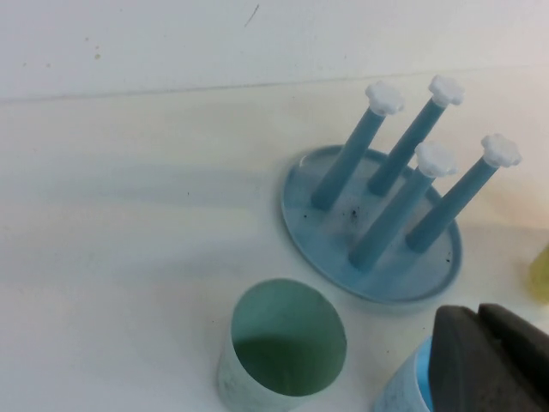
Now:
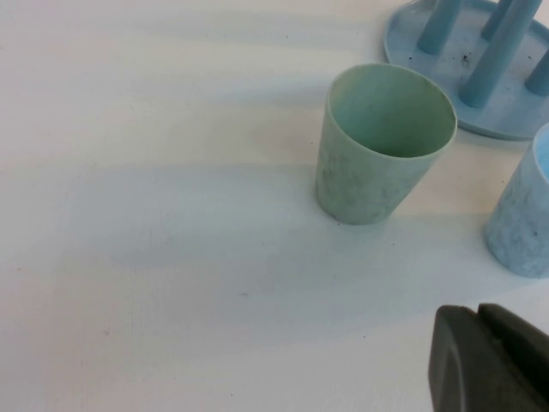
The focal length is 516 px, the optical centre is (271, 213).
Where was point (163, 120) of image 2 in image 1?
[58, 306]
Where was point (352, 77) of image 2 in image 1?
[253, 295]
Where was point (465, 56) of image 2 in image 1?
[354, 211]
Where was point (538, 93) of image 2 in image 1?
[415, 249]
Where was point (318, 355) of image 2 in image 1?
out of view
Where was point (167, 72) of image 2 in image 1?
[63, 243]
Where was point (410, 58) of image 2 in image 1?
[305, 216]
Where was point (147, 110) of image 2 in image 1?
[40, 294]
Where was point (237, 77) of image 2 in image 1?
[138, 245]
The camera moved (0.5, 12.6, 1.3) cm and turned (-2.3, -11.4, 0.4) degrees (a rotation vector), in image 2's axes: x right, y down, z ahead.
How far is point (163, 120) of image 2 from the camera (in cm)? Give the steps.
Match in image 1: (58, 306)
Lens distortion: small
Without the rotation = (58, 306) rotated by (2.3, 11.4, -0.4) degrees = (172, 281)
Disparity in y = 281 - 120 = 161 px
Pixels from centre = 281 - 213 = 68 px
Depth = (focal length * move down - pixels from centre * move ahead) / disparity = (516 * 12.6 - 68 * 1.3) / 161 = (6501.6 - 88.4) / 161 = 6413.2 / 161 = 39.8 cm
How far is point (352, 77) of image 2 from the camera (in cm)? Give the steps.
Match in image 1: (253, 295)
Lens distortion: small
Without the rotation = (253, 295) rotated by (2.3, 11.4, -0.4) degrees = (357, 275)
Disparity in y = 275 - 77 = 198 px
Pixels from centre = 275 - 213 = 62 px
Depth = (focal length * move down - pixels from centre * move ahead) / disparity = (516 * 12.6 - 62 * 1.3) / 198 = (6501.6 - 80.6) / 198 = 6421 / 198 = 32.4 cm
